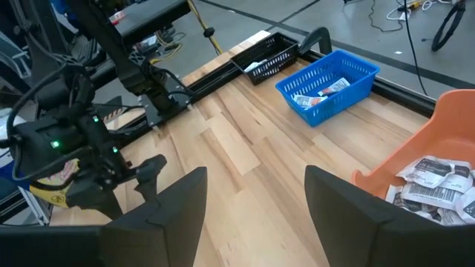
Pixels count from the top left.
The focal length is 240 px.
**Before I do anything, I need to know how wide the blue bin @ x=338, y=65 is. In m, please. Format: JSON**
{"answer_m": 0.156}

